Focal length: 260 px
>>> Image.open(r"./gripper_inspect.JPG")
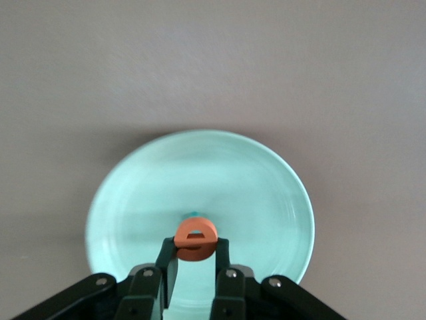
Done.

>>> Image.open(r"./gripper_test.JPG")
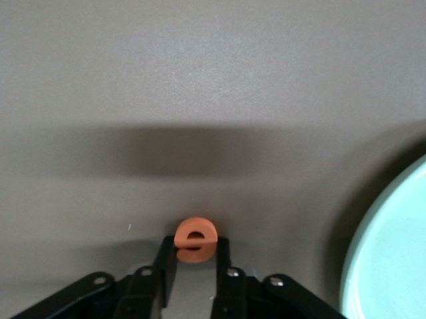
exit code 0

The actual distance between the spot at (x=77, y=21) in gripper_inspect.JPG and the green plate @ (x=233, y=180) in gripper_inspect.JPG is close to 18.3 cm.
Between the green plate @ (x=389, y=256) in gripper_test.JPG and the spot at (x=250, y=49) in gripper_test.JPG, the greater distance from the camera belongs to the green plate @ (x=389, y=256) in gripper_test.JPG.
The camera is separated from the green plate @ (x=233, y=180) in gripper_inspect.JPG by 23.7 cm.
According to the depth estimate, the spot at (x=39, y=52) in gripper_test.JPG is 13.5 cm from the camera.
